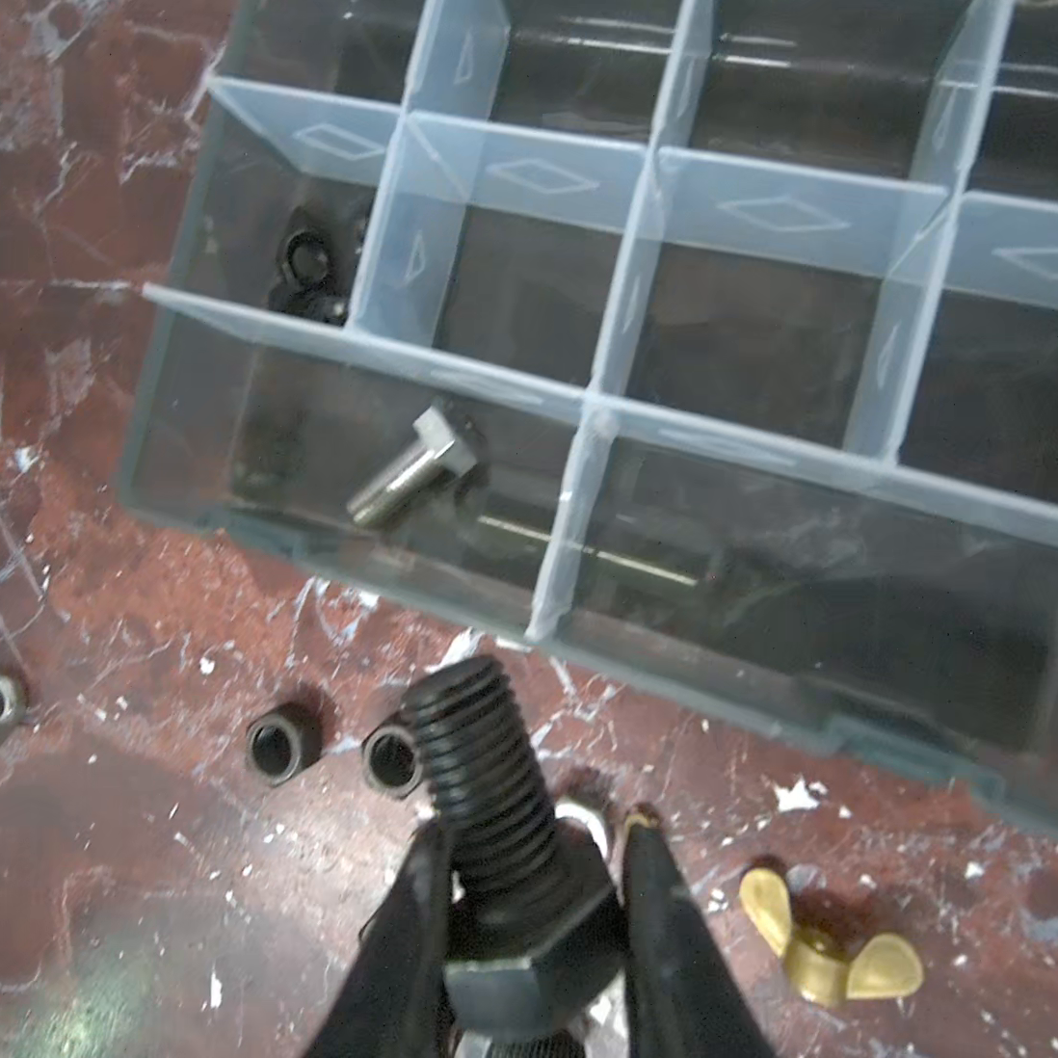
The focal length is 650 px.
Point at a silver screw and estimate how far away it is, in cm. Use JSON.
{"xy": [441, 453], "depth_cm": 21.3}
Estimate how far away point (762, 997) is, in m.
0.204
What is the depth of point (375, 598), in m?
0.243
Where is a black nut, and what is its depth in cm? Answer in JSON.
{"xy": [287, 734], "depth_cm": 23.2}
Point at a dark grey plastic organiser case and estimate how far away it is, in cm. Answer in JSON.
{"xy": [833, 249], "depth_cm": 19.5}
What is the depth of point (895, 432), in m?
0.153
